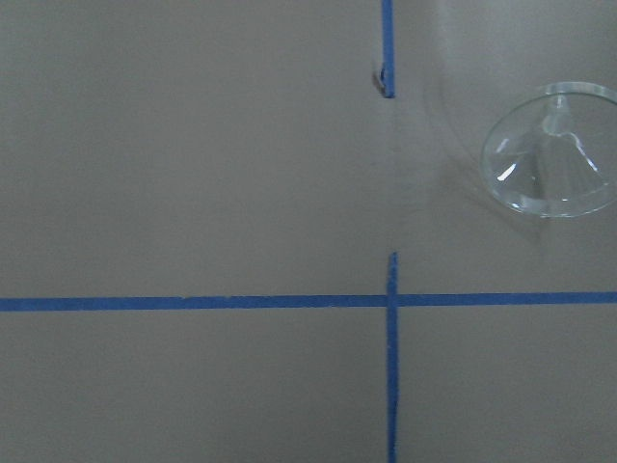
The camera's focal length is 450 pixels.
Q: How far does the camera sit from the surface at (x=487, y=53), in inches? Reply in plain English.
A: Looking through the camera, the surface at (x=487, y=53) is about 16.3 inches away.
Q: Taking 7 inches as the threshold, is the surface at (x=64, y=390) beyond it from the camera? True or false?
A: true
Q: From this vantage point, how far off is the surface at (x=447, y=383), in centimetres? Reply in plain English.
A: The z-distance from the camera to the surface at (x=447, y=383) is 36.6 centimetres.
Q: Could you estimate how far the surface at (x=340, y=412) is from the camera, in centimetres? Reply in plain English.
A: Along the camera's viewing axis, the surface at (x=340, y=412) is 35.4 centimetres out.
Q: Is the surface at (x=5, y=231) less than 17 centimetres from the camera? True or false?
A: false
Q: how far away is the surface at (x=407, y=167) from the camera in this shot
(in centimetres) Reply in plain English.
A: From where the picture was taken, the surface at (x=407, y=167) is about 38.9 centimetres away.
